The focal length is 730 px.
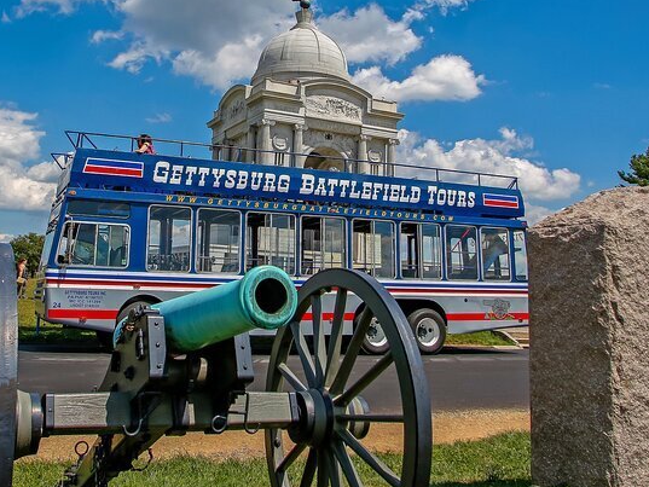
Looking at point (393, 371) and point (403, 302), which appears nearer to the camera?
point (393, 371)

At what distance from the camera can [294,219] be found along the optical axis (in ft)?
51.1

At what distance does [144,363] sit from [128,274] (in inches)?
425

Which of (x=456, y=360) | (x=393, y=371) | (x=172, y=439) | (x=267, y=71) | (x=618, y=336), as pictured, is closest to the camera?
(x=618, y=336)

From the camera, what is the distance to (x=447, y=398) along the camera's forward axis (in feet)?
31.5

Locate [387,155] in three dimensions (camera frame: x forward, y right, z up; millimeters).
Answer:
(38798, 3338, 4688)

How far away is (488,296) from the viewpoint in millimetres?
16759

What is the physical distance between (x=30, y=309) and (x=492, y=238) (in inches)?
610

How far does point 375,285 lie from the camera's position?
3.37m

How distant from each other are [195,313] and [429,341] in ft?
43.0

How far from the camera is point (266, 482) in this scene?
519cm

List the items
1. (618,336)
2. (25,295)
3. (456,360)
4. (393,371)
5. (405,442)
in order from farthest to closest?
(25,295) > (456,360) > (393,371) > (618,336) > (405,442)

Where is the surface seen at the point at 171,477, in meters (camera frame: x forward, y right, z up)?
(5.22, -1.09, -1.67)

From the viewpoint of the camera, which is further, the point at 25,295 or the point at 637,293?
the point at 25,295

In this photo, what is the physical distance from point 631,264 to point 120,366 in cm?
316

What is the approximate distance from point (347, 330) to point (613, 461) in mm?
10517

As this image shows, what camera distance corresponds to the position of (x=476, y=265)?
16979 mm

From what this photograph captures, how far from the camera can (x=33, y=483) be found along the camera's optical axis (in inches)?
192

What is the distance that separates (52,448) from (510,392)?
21.5 feet

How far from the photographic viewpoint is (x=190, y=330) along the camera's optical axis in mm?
3177

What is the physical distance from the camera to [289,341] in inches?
167

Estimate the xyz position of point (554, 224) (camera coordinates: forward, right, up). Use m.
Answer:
(5.00, 1.57, 0.13)

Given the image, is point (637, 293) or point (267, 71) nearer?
point (637, 293)
